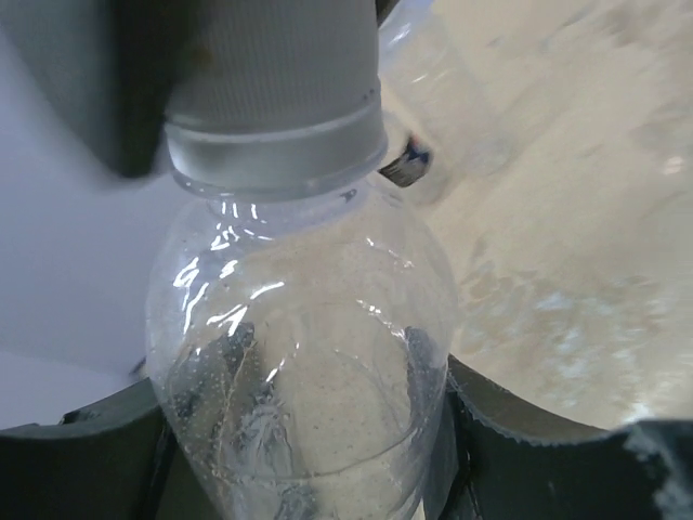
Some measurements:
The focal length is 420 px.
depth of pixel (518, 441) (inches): 2.1
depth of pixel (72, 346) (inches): 29.5
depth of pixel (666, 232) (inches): 12.2
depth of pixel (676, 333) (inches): 11.2
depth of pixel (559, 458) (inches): 1.7
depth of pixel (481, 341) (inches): 14.7
